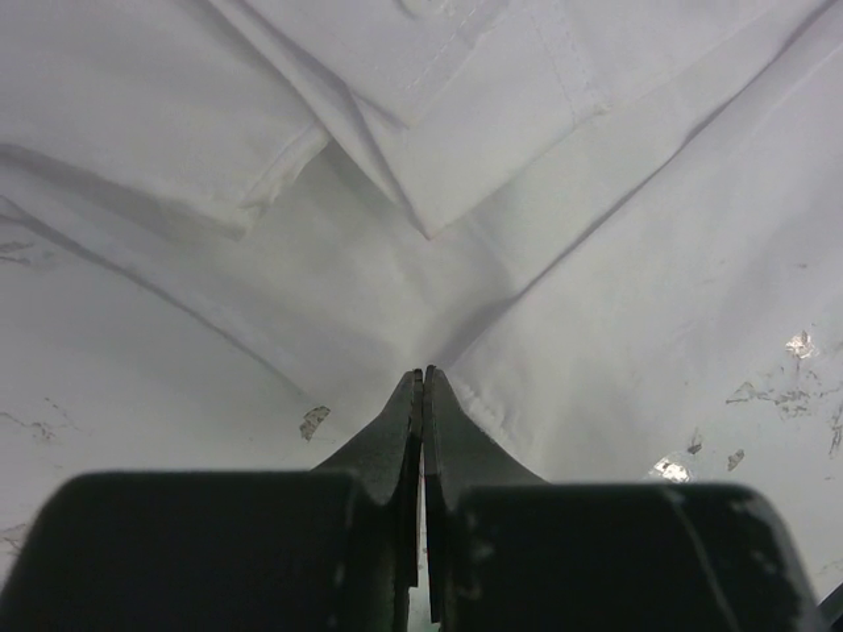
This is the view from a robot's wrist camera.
How close are the fingertips to the cloth at x=148, y=99, distance-wise?
3.8in
